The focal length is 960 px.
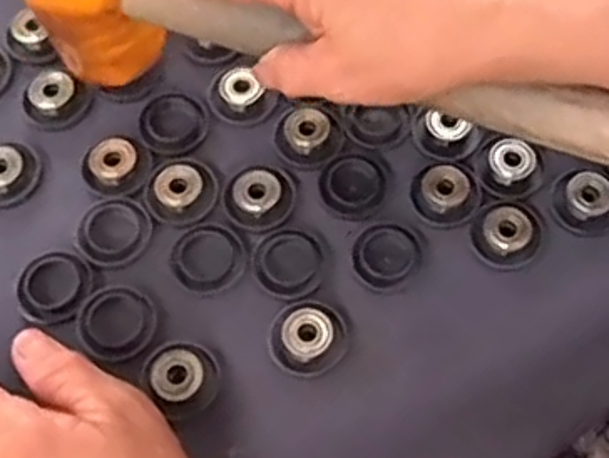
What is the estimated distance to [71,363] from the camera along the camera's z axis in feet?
1.253

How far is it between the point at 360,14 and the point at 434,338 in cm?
15.0

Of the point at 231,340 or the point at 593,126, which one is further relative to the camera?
the point at 231,340

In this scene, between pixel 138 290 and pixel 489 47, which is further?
pixel 138 290

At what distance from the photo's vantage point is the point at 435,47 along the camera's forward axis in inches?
13.49

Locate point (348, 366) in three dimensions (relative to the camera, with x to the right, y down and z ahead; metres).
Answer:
(0.019, 0.060, 0.418)

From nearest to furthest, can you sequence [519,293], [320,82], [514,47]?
[514,47], [320,82], [519,293]

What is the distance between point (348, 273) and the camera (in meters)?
0.433

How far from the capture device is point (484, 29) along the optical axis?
0.336 m

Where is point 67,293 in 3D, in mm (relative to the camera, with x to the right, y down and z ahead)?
(-105, 28, 431)

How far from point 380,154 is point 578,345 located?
12.6 cm

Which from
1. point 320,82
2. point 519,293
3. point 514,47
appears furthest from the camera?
point 519,293

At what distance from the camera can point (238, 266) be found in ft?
1.434

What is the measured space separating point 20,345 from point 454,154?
0.211 meters

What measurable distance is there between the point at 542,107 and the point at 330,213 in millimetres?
116

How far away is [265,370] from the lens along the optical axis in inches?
16.42

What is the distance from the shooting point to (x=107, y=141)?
1.489ft

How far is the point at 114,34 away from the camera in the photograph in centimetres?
42.9

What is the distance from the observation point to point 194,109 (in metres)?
0.470

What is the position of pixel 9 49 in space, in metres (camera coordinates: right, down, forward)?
(-0.148, -0.090, 0.485)

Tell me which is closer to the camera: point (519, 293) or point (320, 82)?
point (320, 82)

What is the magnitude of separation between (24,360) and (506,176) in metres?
0.226

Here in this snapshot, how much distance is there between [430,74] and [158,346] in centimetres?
16.8
